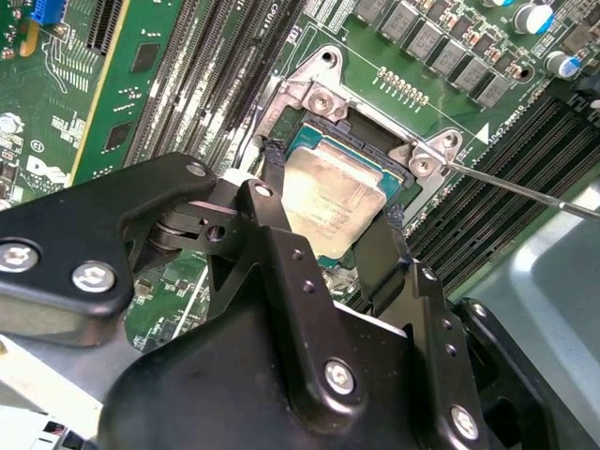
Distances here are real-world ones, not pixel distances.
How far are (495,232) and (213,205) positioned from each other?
0.126m

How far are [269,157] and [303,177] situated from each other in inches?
0.62

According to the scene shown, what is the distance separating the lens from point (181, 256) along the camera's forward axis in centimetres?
17.7

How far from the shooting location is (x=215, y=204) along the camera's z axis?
10.5 centimetres

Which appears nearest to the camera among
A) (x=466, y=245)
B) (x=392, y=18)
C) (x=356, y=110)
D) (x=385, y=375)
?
(x=385, y=375)

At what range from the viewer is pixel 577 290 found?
0.468ft

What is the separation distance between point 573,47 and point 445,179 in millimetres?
59

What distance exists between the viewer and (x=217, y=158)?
0.147 meters

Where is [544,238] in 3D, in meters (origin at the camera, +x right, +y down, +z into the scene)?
(0.109, 0.007, 0.164)

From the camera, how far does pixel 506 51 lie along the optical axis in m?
0.125

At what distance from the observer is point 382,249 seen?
0.135 meters

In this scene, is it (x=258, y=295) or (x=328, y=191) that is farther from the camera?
(x=328, y=191)

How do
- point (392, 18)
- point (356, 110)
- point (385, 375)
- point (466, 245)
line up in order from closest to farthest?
point (385, 375), point (392, 18), point (356, 110), point (466, 245)

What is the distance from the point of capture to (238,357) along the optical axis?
6.4 cm

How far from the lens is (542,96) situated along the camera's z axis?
0.133 m

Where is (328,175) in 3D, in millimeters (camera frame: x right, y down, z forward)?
(11, -18, 138)

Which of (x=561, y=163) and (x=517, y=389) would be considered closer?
(x=517, y=389)

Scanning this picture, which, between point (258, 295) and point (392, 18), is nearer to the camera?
point (258, 295)

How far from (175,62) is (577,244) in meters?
0.171

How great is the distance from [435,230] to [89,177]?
0.138 metres

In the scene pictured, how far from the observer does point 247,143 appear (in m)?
0.144

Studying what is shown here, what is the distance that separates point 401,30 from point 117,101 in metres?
0.092

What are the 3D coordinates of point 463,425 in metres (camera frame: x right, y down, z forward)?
(0.030, 0.037, 0.067)
